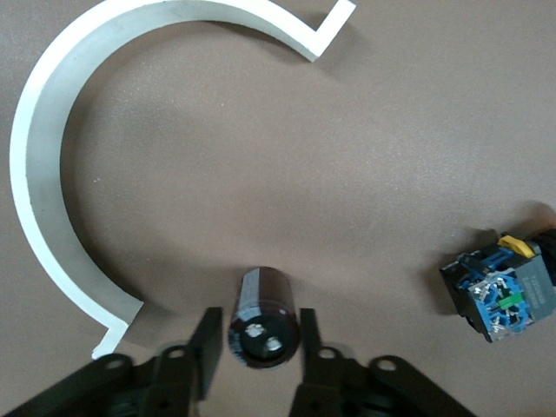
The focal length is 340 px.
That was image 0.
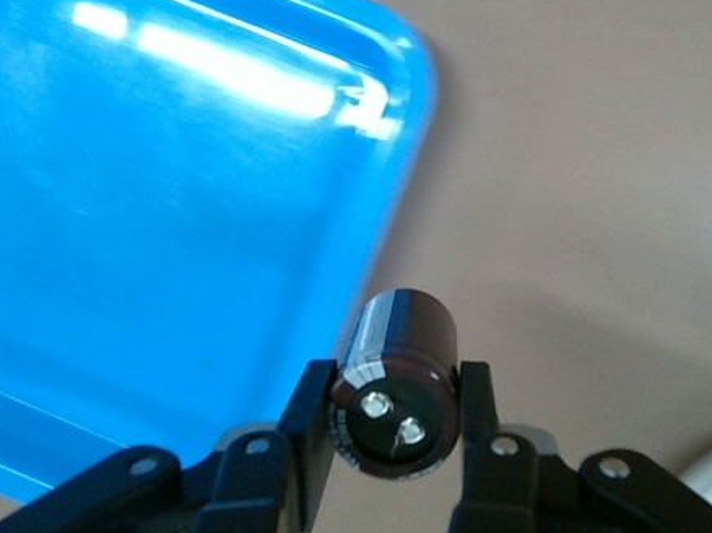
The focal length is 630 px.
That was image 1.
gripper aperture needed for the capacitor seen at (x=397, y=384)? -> About 2.7 cm.
